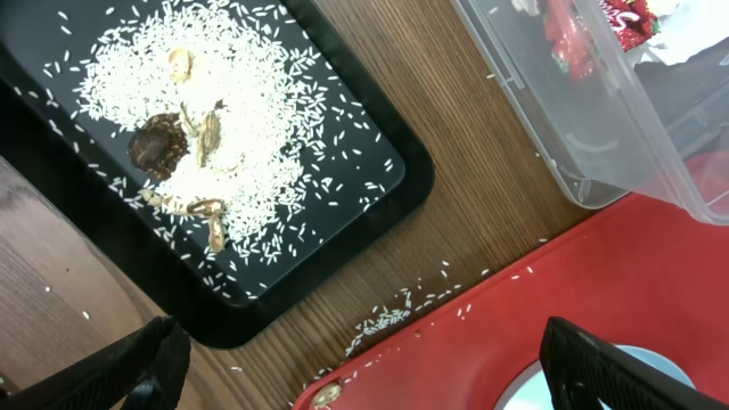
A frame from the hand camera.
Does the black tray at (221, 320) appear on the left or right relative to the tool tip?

Left.

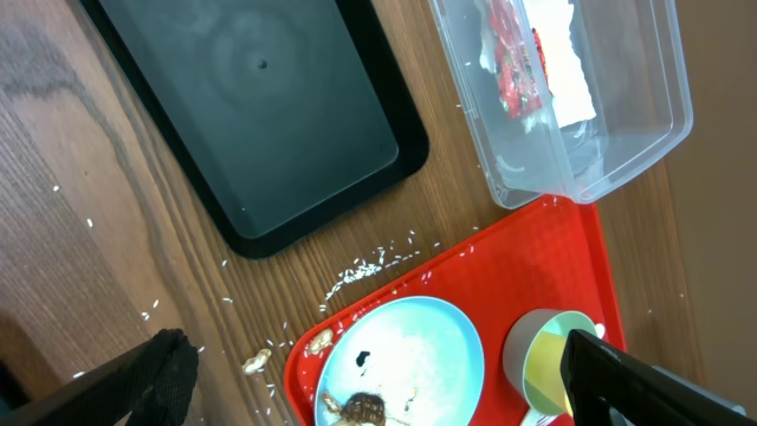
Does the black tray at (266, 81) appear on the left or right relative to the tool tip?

Left.

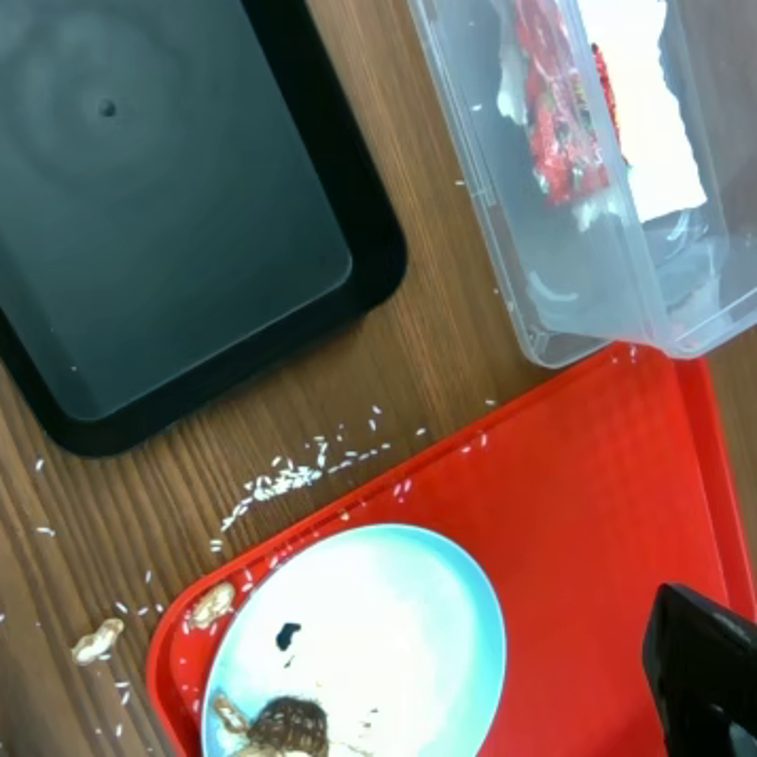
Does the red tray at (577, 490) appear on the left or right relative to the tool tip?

Right.

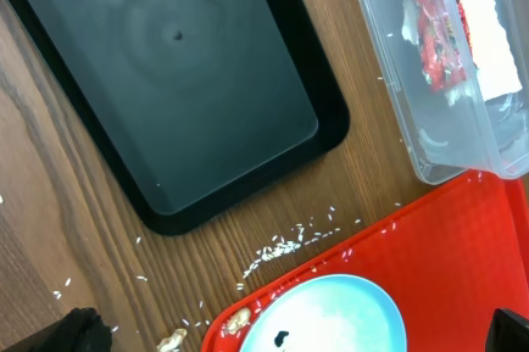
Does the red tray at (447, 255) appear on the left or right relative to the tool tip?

Right.

